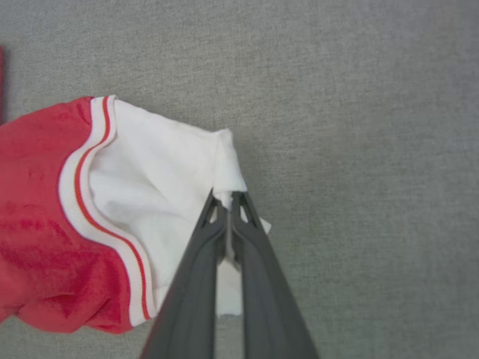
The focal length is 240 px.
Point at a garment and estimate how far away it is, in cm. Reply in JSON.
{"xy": [56, 202], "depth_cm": 12.8}
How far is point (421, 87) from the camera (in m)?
0.134
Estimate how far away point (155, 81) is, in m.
0.164
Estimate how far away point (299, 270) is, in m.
0.136
